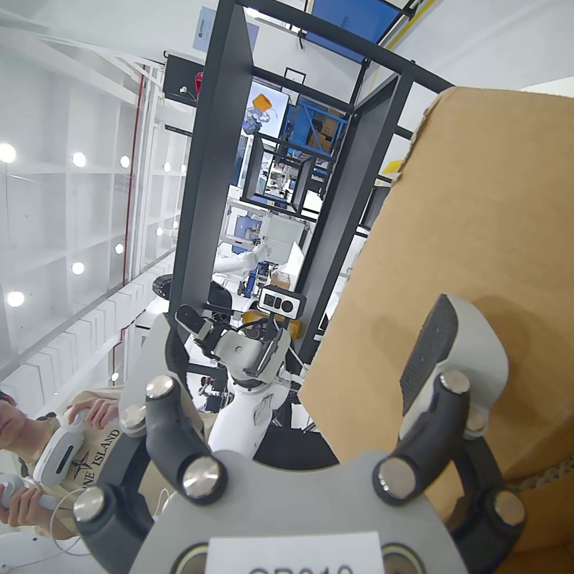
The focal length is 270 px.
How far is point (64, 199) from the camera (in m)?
3.661
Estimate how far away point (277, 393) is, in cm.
43.7
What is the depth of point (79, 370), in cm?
394.7
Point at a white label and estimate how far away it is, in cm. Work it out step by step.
Pixel: (295, 554)
Opposite edges: (208, 552), (381, 552)
Size in pixels = 381 − 208 = 173 px
Actual size ≈ 3.1 cm
Depth = focal length × actual size / size in pixels = 270 × 3.1 / 173 = 4.8 cm
